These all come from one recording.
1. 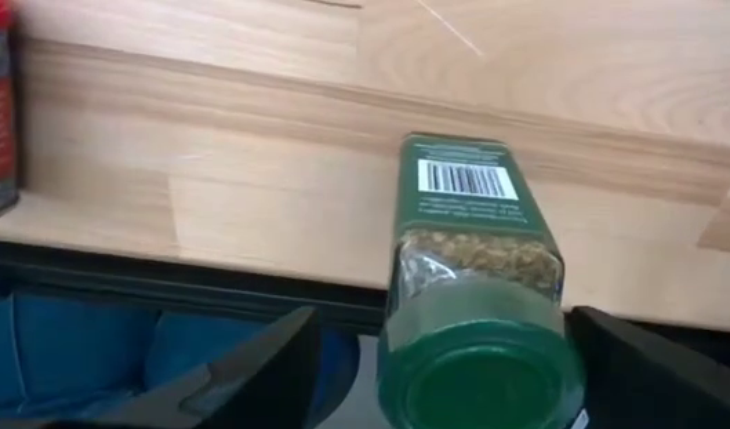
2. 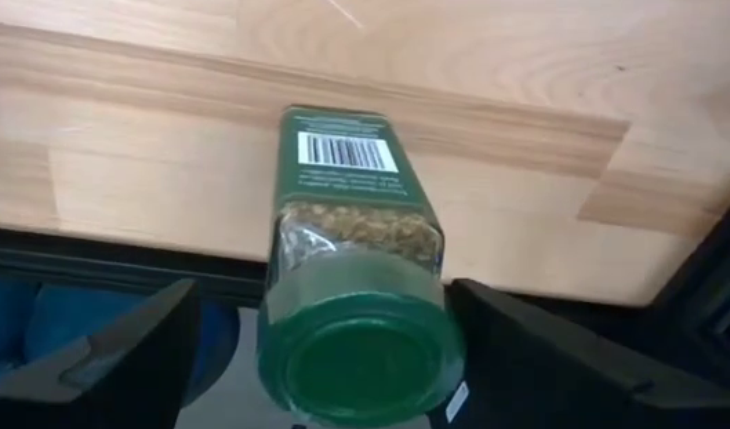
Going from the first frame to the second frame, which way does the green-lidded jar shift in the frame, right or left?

Left

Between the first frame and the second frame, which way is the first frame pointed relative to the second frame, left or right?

Left

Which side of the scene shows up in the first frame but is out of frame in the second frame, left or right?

Left

